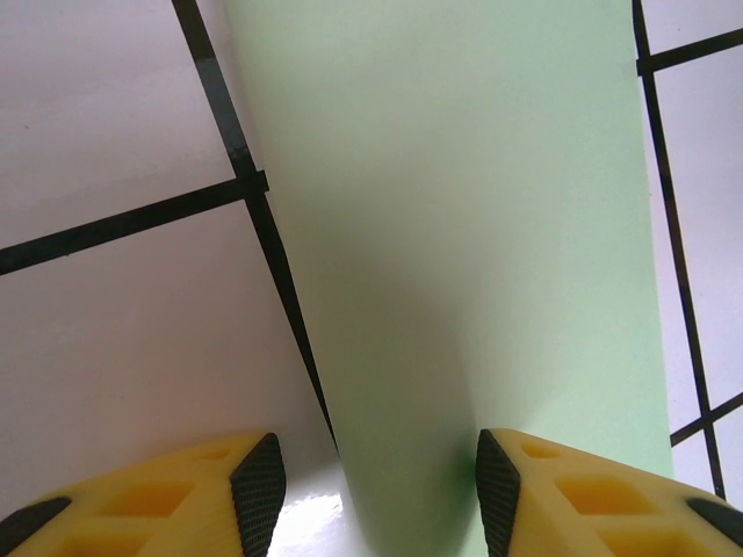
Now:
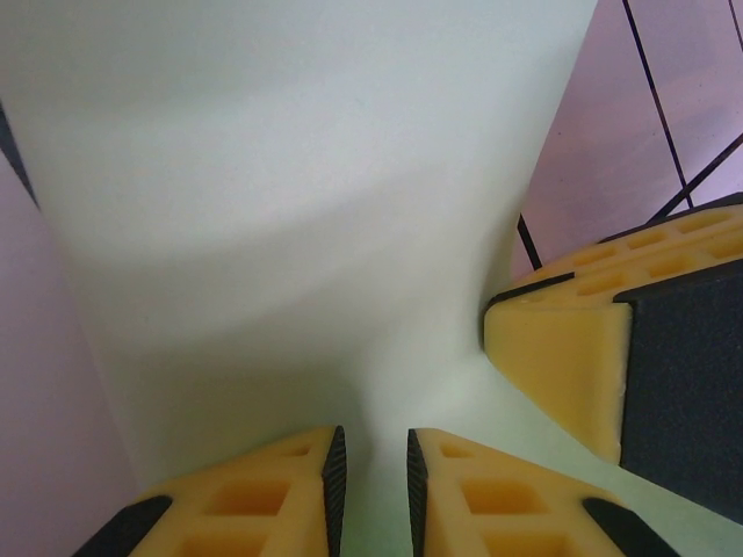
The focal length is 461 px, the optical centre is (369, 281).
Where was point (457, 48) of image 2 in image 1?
[670, 140]
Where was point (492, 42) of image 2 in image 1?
[711, 131]
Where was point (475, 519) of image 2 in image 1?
on the gripper
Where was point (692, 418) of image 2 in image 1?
out of view
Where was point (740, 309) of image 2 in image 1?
out of view
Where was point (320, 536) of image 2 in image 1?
on the gripper
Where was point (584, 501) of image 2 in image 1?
on the gripper
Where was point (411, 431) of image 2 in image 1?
on the gripper
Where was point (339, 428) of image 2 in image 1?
on the gripper
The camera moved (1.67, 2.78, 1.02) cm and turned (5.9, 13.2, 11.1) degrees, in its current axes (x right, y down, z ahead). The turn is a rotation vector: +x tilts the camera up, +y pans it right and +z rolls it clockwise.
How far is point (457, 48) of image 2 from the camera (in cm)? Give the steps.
Same point in image 1: (670, 140)
Lens distortion: small
Corrected for the turn = (670, 140) rotated by (-5.9, -13.2, -11.1) degrees = (508, 164)
Disparity in y = 164 − 48 = 116 px
Pixels from centre = 164 − 281 = -117 px
Depth = (focal length × move down − pixels from centre × move ahead) / disparity = (461 × 2.78 − (-117) × 1.02) / 116 = (1281.58 − (-119.34)) / 116 = 1400.92 / 116 = 12.1 cm
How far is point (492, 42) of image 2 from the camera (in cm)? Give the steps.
Same point in image 1: (711, 131)
Lens distortion: small
Corrected for the turn = (711, 131) rotated by (-5.9, -13.2, -11.1) degrees = (537, 152)
Disparity in y = 152 − 42 = 110 px
Pixels from centre = 152 − 281 = -129 px
Depth = (focal length × move down − pixels from centre × move ahead) / disparity = (461 × 2.78 − (-129) × 1.02) / 110 = (1281.58 − (-131.58)) / 110 = 1413.16 / 110 = 12.8 cm
